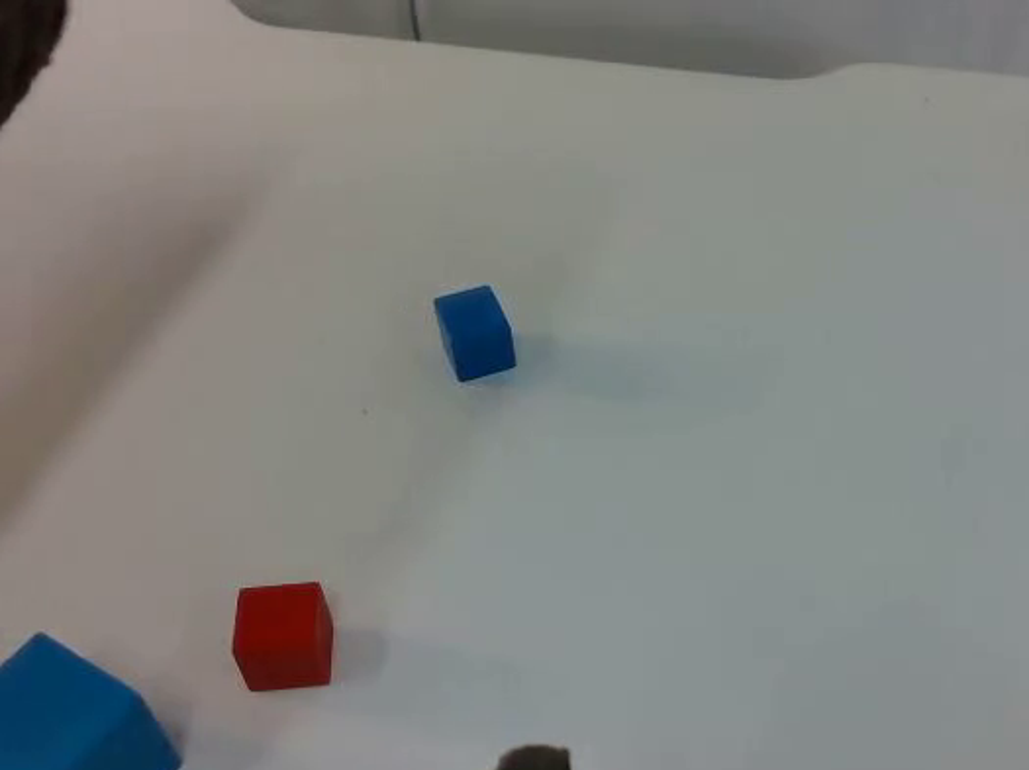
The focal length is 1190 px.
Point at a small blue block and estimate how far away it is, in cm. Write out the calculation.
Pixel: (471, 332)
Edges: (464, 289), (489, 376)
Apparent size = √((489 - 464)² + (376 - 289)²) = 91 px
Actual size ≈ 4.1 cm
Distance from the camera = focal length × actual size / apparent size = 1190 × 4.1 / 91 = 53.6 cm
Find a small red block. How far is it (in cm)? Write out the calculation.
Pixel: (283, 637)
Edges: (278, 587), (286, 688)
Apparent size = √((286 - 278)² + (688 - 587)²) = 101 px
Actual size ≈ 3.8 cm
Distance from the camera = focal length × actual size / apparent size = 1190 × 3.8 / 101 = 44.8 cm
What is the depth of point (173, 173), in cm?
66.4
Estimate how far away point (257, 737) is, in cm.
43.4
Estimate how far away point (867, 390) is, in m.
0.544
